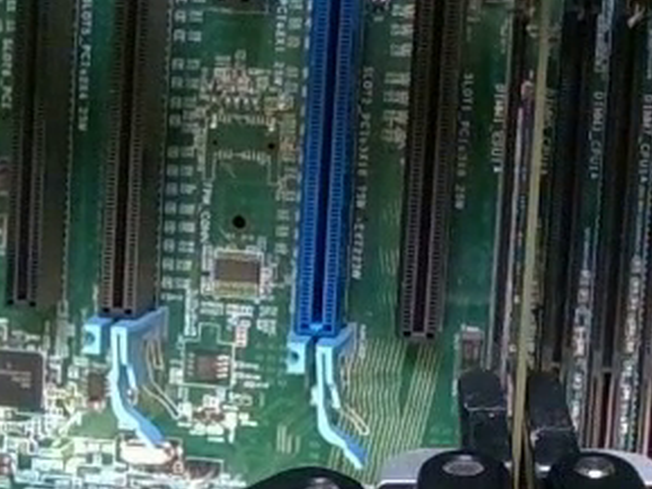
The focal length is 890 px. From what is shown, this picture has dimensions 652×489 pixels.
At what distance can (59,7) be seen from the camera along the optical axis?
18.6 centimetres

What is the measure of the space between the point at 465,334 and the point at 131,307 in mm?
68

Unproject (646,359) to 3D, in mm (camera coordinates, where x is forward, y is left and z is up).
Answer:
(177, -65, -23)

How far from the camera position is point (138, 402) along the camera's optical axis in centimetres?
20.0

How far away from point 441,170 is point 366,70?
26 mm

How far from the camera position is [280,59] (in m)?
0.185

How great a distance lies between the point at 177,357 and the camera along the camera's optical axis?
7.79 inches

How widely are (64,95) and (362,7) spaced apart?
2.57 inches

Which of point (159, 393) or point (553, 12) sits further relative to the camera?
point (159, 393)

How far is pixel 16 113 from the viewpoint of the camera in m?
0.188

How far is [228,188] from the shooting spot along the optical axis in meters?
0.191

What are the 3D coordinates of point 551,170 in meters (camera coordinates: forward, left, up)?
(0.175, -0.046, 0.015)

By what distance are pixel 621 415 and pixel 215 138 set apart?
102 millimetres

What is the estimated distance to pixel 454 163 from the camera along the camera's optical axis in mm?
180

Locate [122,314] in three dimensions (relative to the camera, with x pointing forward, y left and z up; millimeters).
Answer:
(188, 40, -14)

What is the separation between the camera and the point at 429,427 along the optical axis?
190 millimetres

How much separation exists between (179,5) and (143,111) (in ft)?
0.078

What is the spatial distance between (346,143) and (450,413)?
0.061 meters

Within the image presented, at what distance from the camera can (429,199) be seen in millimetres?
179

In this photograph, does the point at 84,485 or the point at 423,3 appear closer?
the point at 423,3

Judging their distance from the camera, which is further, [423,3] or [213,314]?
[213,314]
